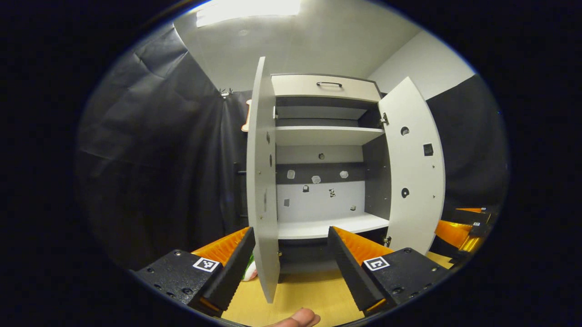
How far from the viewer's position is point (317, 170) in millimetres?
780

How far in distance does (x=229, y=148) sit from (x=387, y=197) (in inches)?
38.61

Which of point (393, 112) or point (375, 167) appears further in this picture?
point (375, 167)

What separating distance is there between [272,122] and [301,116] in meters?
0.377

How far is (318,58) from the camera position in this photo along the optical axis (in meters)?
1.359

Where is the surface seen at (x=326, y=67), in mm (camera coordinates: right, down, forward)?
(495, -1532, 1530)

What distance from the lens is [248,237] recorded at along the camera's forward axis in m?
0.128

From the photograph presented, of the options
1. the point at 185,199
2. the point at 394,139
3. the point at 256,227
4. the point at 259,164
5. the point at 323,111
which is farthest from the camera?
the point at 323,111

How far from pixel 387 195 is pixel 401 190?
11.4 cm

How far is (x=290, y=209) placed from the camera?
763 mm

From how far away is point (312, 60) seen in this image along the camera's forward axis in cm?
139.7

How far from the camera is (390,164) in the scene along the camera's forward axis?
482mm

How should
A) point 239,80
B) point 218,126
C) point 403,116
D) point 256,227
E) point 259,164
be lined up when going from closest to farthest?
point 256,227 → point 259,164 → point 403,116 → point 218,126 → point 239,80

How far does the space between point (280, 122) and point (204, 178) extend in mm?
579

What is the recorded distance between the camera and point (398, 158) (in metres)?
0.423

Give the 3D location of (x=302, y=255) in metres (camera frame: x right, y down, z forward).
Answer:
(0.055, 0.496, 0.577)

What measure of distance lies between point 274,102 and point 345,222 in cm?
65.2

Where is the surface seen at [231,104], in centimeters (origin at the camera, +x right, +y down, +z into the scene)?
(-47.6, -55.5, 100.0)

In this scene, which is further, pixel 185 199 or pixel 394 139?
pixel 185 199

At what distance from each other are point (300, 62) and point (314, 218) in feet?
6.571

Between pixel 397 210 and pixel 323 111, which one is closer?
pixel 397 210

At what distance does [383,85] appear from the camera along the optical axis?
4.672 ft

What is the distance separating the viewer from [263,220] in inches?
11.12
